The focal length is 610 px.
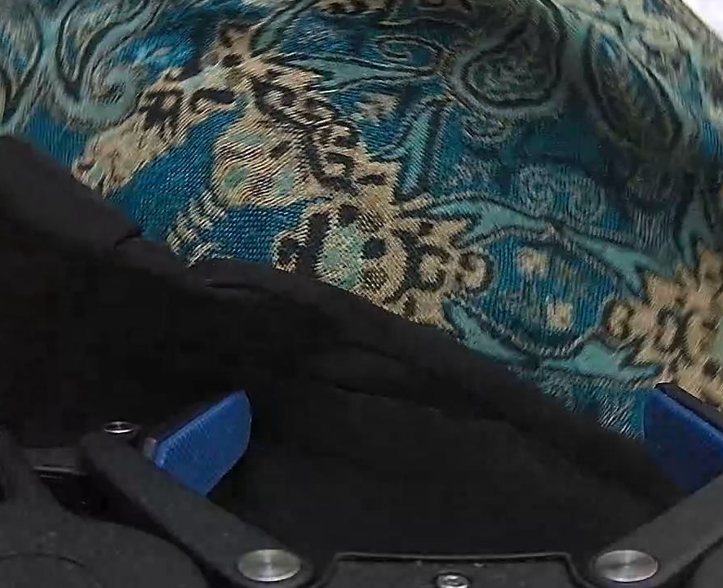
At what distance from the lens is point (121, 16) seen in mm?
186

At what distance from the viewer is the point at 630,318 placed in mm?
172

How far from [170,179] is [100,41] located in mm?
62

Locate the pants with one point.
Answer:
(143, 330)

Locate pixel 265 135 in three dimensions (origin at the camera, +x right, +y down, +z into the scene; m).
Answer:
(-0.029, -0.047, 0.178)

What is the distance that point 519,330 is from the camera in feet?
0.549

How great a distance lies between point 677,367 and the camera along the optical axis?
0.167 m

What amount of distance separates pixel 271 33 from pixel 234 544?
0.166 meters

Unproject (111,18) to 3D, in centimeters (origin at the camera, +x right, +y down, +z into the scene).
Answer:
(-9.0, -9.2, 18.5)

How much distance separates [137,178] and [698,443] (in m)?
0.159

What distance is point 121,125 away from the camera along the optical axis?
6.86 inches

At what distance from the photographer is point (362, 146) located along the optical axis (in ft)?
0.591

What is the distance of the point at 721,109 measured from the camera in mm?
182

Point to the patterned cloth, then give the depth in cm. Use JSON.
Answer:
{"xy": [372, 53], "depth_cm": 18.9}

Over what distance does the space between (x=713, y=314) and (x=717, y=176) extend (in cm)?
4.5

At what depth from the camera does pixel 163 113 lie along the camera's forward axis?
0.578 ft
